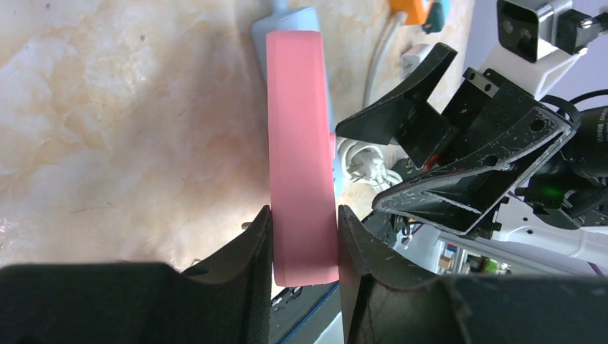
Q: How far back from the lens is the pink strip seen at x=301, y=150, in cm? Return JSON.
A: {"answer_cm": 14.8}
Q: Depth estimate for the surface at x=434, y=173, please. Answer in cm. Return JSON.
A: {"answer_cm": 21.2}
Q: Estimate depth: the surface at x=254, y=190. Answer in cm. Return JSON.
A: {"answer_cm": 25.2}
